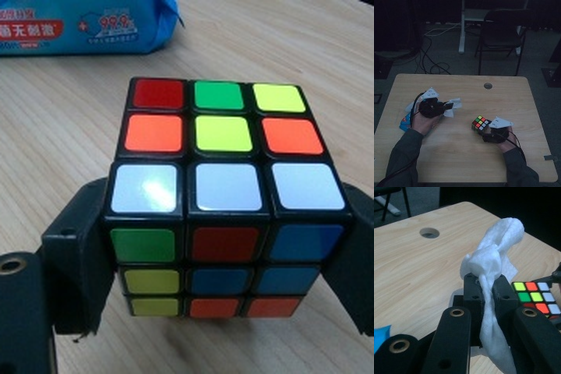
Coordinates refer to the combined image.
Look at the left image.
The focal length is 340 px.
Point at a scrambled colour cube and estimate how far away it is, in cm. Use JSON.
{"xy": [218, 141], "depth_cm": 7.7}
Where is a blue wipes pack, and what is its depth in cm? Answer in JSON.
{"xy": [30, 27], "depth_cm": 23.6}
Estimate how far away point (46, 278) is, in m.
0.065
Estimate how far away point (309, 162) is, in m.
0.077
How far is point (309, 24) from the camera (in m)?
0.334
